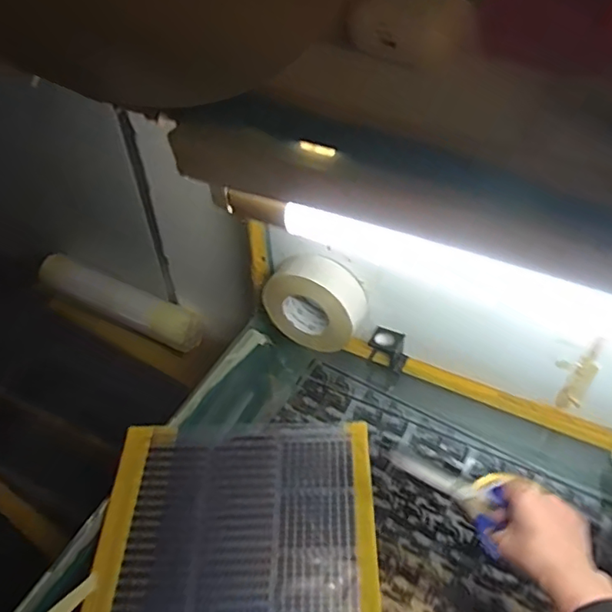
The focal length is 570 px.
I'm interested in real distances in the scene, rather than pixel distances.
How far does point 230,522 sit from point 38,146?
0.949 metres

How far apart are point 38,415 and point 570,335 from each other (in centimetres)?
107.4

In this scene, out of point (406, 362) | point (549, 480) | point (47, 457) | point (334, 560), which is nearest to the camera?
point (334, 560)

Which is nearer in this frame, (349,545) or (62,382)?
(349,545)

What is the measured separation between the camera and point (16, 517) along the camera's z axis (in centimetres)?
126.0

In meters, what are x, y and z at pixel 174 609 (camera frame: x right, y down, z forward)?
(-0.145, 0.337, 0.619)

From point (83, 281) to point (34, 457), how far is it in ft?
1.316

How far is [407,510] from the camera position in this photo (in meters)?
0.690

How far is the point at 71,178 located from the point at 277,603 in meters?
1.070

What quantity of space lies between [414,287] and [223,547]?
45.4cm

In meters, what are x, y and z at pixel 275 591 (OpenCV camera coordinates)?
(-0.034, 0.323, 0.624)

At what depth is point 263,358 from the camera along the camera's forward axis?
1.003m

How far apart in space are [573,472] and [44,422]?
1061mm

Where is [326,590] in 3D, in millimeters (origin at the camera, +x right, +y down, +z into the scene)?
(23, 322, 622)

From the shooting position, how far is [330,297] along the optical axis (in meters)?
0.792

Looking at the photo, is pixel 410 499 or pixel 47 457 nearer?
pixel 410 499

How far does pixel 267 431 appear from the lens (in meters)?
0.783

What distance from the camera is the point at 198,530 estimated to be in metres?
0.684

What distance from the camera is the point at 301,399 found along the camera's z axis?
813 mm

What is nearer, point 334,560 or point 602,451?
point 334,560

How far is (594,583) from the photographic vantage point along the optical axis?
0.436 metres

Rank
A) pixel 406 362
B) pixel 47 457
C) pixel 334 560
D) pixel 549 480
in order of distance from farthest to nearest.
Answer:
pixel 47 457 > pixel 406 362 > pixel 549 480 > pixel 334 560

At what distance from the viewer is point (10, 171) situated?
1.257 meters
